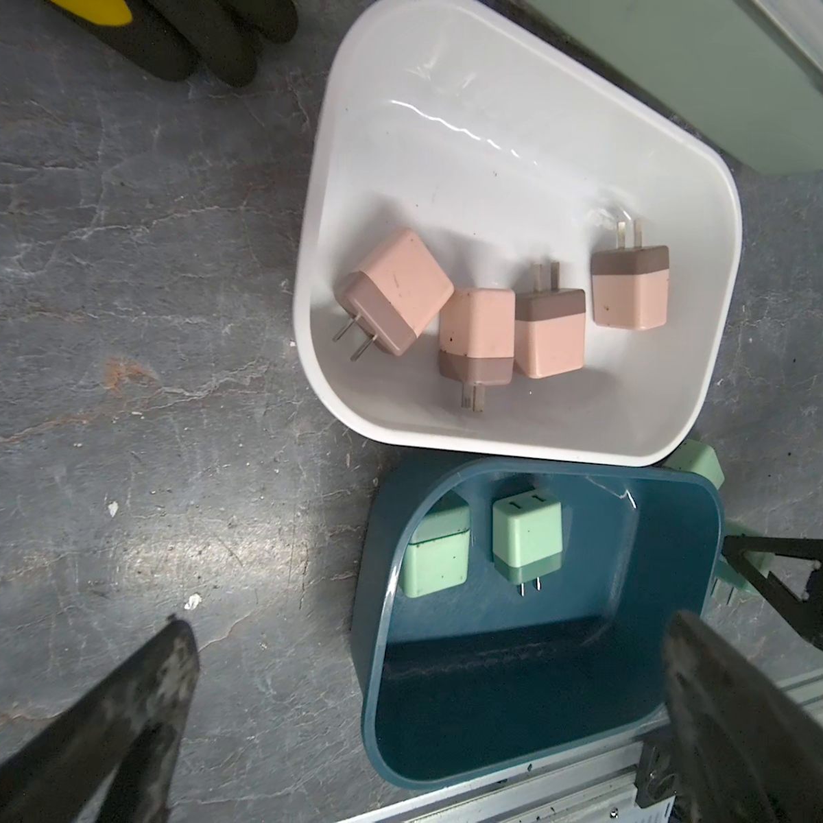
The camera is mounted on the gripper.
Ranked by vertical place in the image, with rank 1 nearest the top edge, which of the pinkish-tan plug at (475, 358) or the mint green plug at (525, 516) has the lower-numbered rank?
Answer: the pinkish-tan plug
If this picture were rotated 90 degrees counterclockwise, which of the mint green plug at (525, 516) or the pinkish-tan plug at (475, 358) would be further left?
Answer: the pinkish-tan plug
